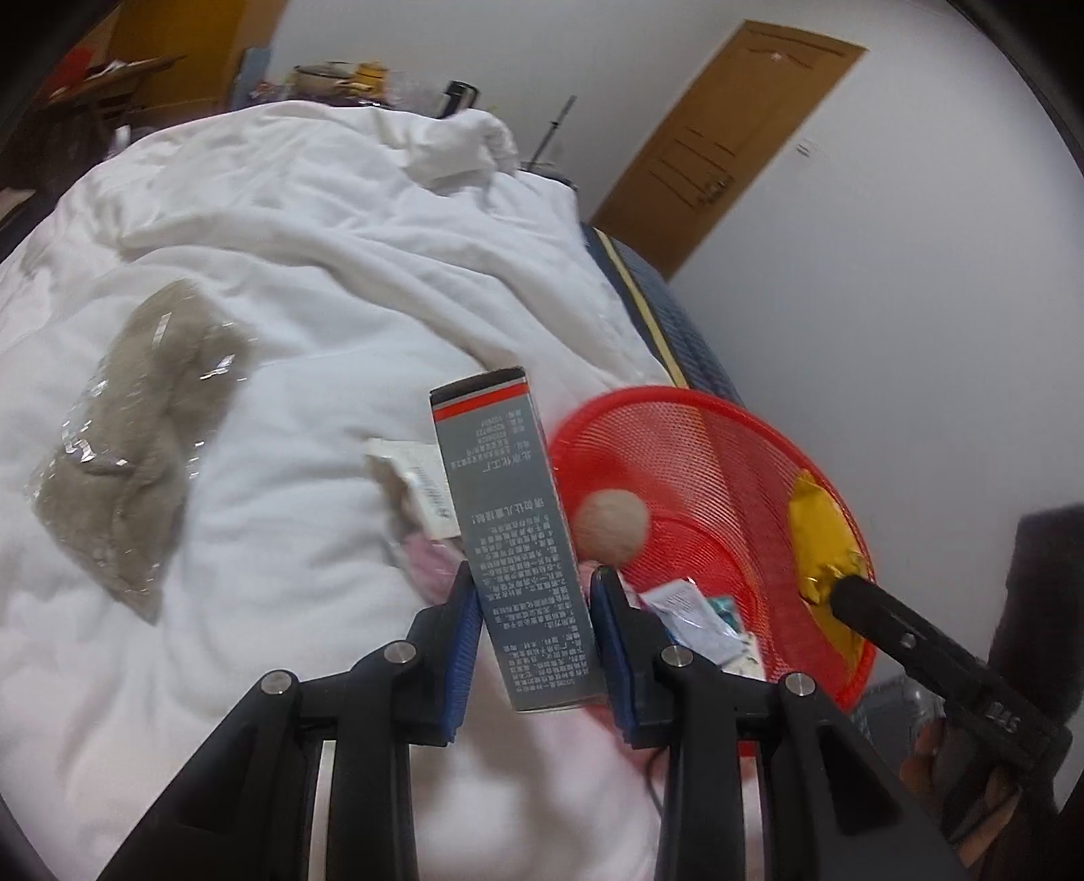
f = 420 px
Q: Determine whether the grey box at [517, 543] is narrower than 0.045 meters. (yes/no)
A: yes
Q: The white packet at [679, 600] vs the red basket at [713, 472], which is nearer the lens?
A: the white packet
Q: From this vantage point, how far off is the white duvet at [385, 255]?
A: 33.3 centimeters
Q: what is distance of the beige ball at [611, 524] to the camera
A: 32.5 centimeters
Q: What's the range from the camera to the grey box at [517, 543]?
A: 10.5 centimeters
